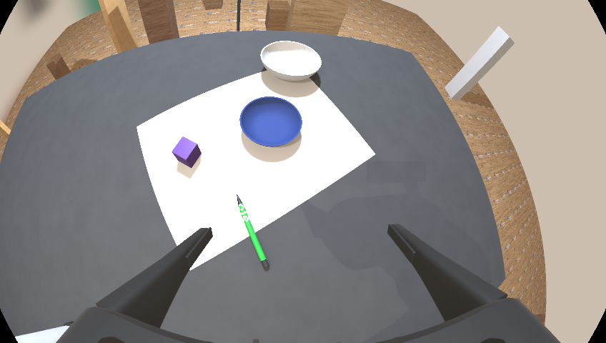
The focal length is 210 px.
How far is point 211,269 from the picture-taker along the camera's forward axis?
267mm

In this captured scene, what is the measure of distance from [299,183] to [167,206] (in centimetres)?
23.0

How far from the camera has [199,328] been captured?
223mm

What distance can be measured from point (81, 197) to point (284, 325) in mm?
455

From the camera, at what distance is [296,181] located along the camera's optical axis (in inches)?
13.89

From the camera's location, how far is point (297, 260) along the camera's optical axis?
0.988 feet

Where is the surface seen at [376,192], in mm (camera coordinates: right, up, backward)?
(140, -40, -378)

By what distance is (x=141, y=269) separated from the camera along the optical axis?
23.5 cm

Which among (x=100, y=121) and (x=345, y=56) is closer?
(x=100, y=121)

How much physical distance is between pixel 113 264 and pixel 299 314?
32.7 cm

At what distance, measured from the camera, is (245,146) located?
35.9 cm

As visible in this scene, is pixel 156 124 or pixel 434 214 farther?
pixel 434 214

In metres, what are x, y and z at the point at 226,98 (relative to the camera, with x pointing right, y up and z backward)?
(-0.158, 0.151, -0.393)

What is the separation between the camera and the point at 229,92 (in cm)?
40.1

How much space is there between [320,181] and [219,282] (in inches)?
9.36

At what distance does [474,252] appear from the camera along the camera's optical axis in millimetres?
373

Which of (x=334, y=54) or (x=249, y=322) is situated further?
(x=334, y=54)
